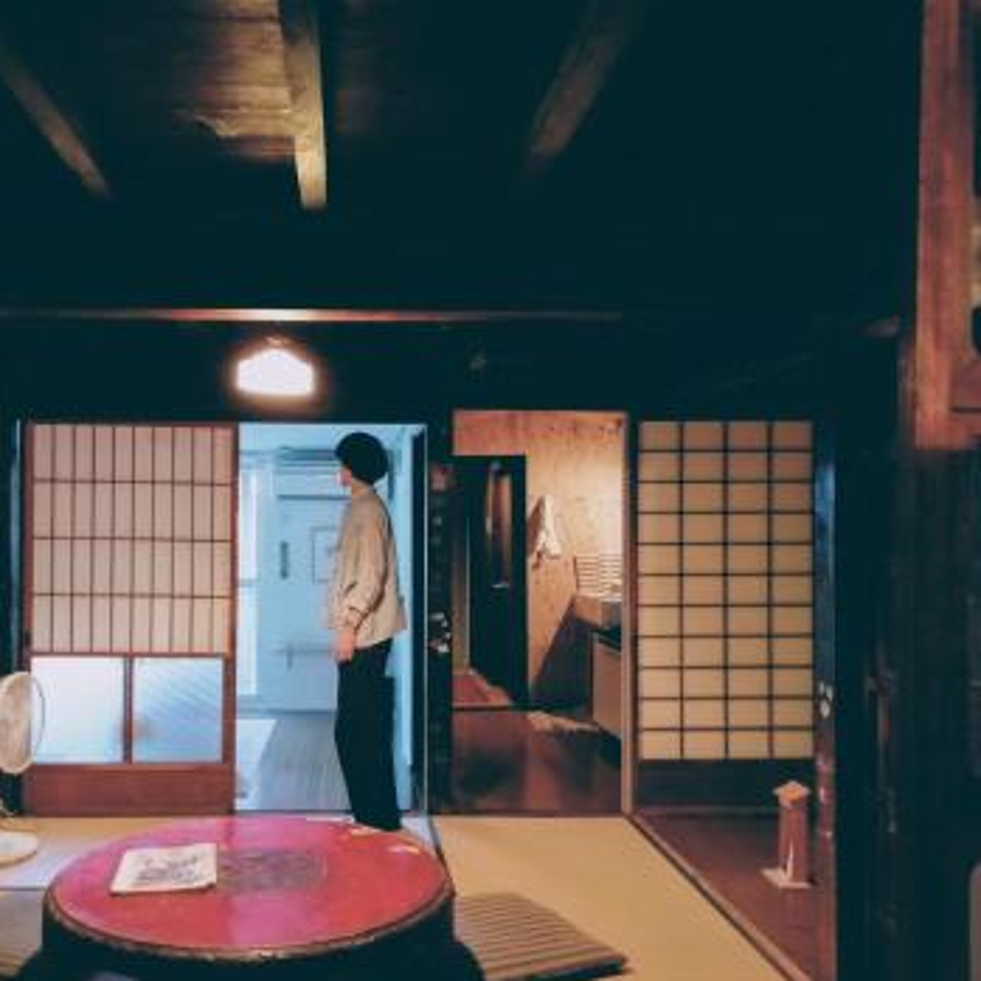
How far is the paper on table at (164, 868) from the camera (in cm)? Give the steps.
Opposite edges: (114, 872), (218, 866)
True size ≈ 30.1 cm
Apparent size = sqrt((218 - 114)^2 + (872 - 866)^2) = 104 px
Focal length ≈ 970 px
Depth = focal length * true size / apparent size = 970 * 30.1 / 104 = 280.7 cm
